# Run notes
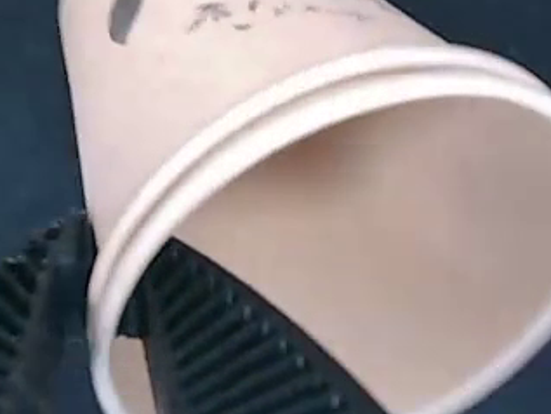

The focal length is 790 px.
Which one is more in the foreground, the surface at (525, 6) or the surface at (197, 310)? The surface at (197, 310), I think.
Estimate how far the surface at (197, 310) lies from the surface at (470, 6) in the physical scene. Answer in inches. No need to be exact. 4 in or so.
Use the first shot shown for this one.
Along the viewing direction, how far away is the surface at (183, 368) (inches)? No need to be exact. 4 in from the camera.
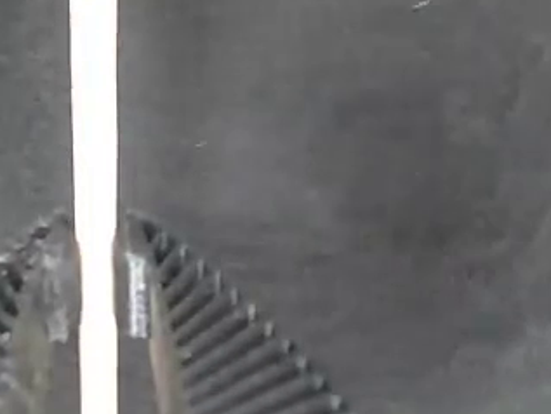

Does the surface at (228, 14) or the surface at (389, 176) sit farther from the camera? The surface at (389, 176) is more distant.
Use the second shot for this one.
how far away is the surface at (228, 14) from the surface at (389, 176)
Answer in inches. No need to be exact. It's about 2 in.
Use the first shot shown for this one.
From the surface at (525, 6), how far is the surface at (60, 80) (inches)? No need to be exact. Just about 4 in.
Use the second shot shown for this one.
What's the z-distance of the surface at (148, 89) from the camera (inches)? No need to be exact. About 6 in.
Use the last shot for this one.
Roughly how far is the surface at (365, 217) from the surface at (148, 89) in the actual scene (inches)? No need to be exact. My estimate is 2 in.
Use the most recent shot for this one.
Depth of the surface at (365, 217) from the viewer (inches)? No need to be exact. About 7 in.
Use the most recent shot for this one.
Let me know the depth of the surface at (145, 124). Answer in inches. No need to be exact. Close to 6 in.
